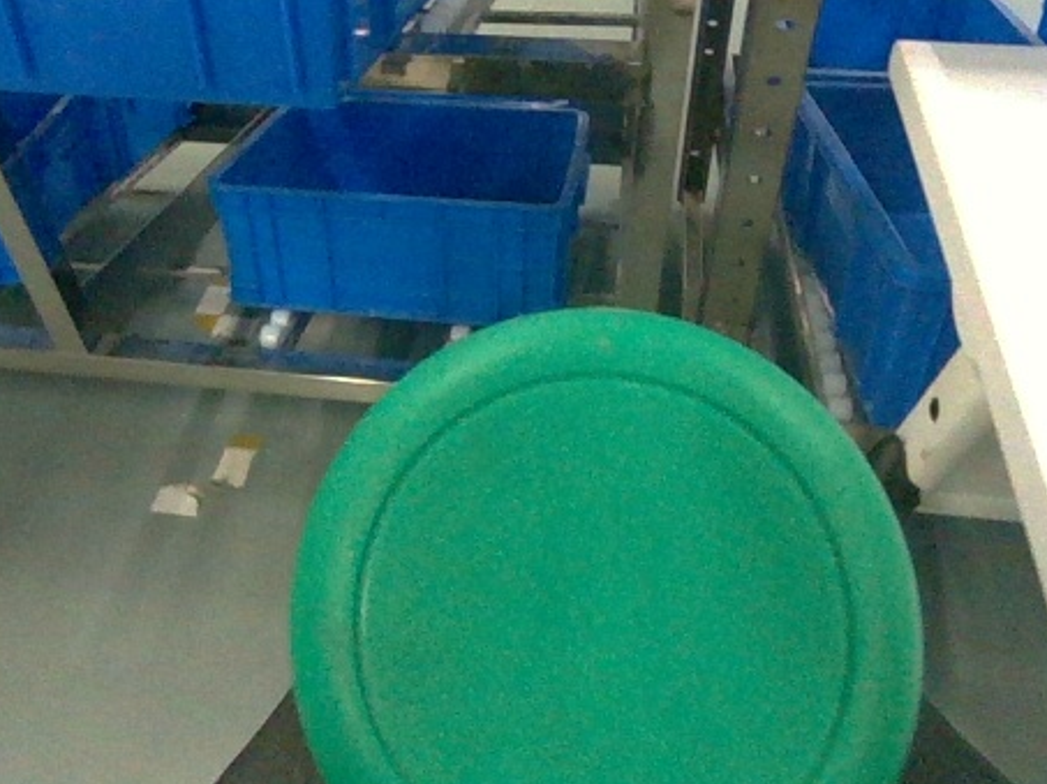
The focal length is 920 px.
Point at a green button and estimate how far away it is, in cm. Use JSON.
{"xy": [609, 595], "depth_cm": 6.6}
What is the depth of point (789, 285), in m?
1.114
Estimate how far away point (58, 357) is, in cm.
110.9
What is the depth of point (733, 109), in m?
0.830
